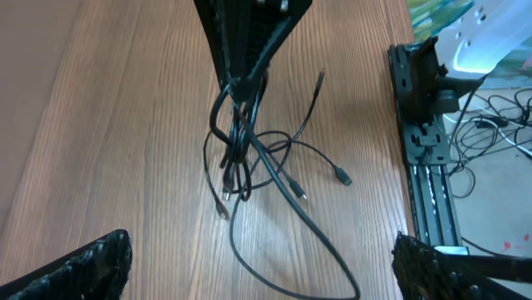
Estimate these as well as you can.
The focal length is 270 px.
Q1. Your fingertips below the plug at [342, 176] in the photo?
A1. Yes.

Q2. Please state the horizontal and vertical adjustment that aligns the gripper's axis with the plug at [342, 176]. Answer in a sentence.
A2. The gripper should go 13.2 centimetres right and 17.5 centimetres down.

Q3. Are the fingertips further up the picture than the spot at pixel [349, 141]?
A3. No.

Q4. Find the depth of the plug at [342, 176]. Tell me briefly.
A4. Looks like 46.9 centimetres.

